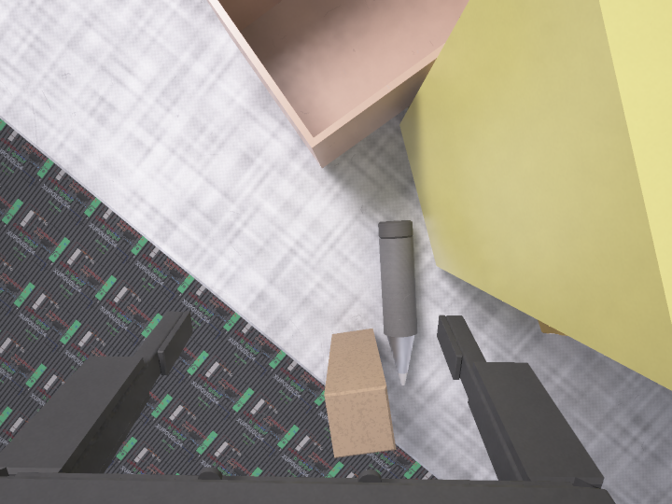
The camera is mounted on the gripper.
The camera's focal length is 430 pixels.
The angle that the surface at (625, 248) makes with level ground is 90°.
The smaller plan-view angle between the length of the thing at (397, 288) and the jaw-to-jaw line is 86°.
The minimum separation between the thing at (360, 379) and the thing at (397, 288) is 0.5cm.
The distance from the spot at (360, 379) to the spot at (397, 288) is 6.5cm.
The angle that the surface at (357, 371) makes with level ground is 90°.
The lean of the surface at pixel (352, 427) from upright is 90°.
